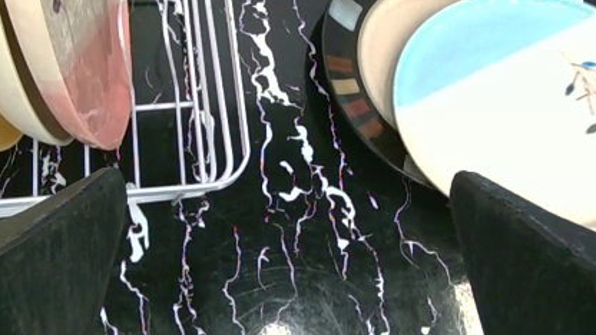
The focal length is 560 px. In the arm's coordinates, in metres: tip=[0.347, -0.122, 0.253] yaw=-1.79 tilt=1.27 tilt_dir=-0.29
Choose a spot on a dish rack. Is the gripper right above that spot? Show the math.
Dish rack: pixel (186, 141)
Spot straight below the gripper: (210, 282)
Error right in the image ≈ -0.023 m
Error up in the image ≈ 0.096 m
Image right, in the arm's axes = (cos(yaw), sin(yaw)) = (cos(-1.79), sin(-1.79)) = (-0.217, -0.976)
Image up, in the arm's axes = (-sin(yaw), cos(yaw)) = (0.976, -0.217)
Move = error right · image right + error up · image up = -0.023 · (-0.217, -0.976) + 0.096 · (0.976, -0.217) = (0.099, 0.002) m
Target = tip + move = (0.347, -0.122) + (0.099, 0.002) = (0.446, -0.120) m
Distance to move = √(0.099² + 0.002²) = 0.099 m
Lined up (within 0.02 m)? 0.099 ≥ 0.02, so no
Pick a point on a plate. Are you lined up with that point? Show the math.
Plate: pixel (527, 88)
Spot straight below the gripper: (210, 282)
Error right in the image ≈ 0.226 m
Error up in the image ≈ 0.146 m
Image right, in the arm's axes = (cos(yaw), sin(yaw)) = (cos(-1.79), sin(-1.79)) = (-0.217, -0.976)
Image up, in the arm's axes = (-sin(yaw), cos(yaw)) = (0.976, -0.217)
Move = error right · image right + error up · image up = 0.226 · (-0.217, -0.976) + 0.146 · (0.976, -0.217) = (0.093, -0.252) m
Target = tip + move = (0.347, -0.122) + (0.093, -0.252) = (0.440, -0.374) m
Distance to move = √(0.093² + (-0.252)²) = 0.269 m
Lined up (within 0.02 m)? 0.269 ≥ 0.02, so no
